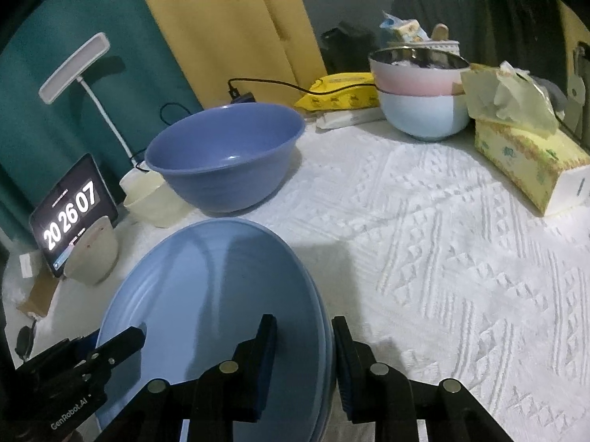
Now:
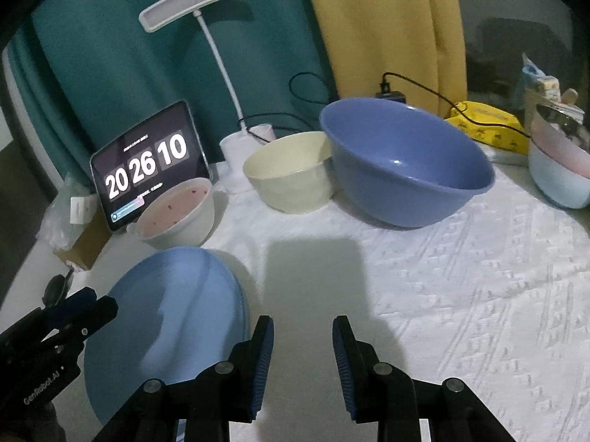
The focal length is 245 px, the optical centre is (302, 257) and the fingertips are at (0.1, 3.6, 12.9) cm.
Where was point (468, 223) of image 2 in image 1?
[306, 188]
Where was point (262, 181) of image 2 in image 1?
[129, 208]
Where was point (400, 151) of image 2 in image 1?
[225, 146]
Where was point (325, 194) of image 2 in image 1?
[183, 204]
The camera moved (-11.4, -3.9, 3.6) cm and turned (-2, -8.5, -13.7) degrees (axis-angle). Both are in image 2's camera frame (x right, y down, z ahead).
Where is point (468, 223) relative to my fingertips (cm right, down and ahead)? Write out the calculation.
In image 1: (306, 188)
Lens distortion: too large to triangulate
Depth: about 21.0 cm
Right of the camera: about 17.3 cm
Down from the camera: about -3.6 cm
Offset = (right, down, depth) - fingertips = (17.3, -3.6, 21.0) - (0.1, 3.6, 12.9) = (17.2, -7.2, 8.1) cm
Is that point where the fingertips would close? no
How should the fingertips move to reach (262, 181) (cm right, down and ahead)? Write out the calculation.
In image 1: (129, 208)
Lens distortion: too large to triangulate
Depth: about 23.8 cm
Right of the camera: about -4.1 cm
Down from the camera: about -7.7 cm
Offset = (right, down, depth) - fingertips = (-4.1, -7.7, 23.8) - (0.1, 3.6, 12.9) = (-4.2, -11.3, 10.9) cm
Is that point where the fingertips would close? no
